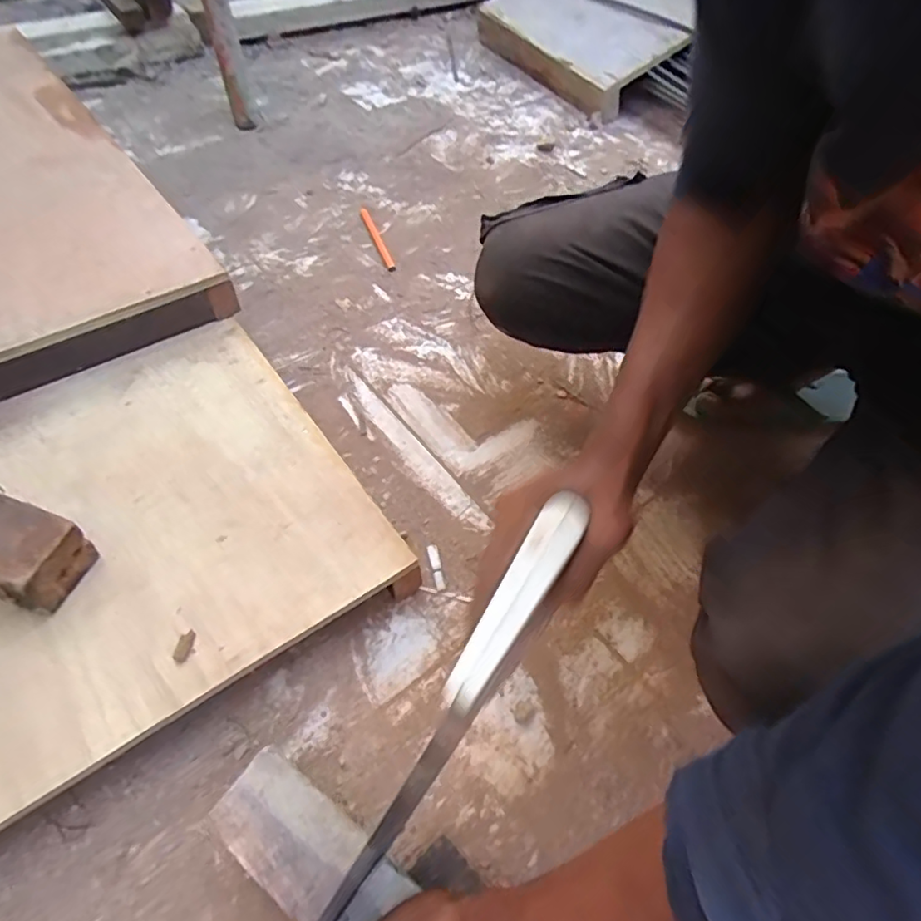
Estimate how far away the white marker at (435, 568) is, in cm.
55.2
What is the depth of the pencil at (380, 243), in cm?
86.2
